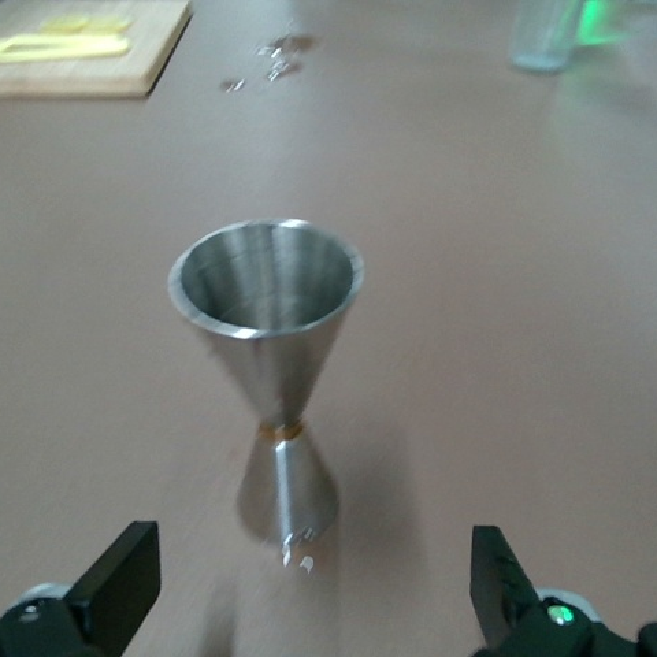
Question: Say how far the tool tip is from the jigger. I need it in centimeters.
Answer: 7.7 cm

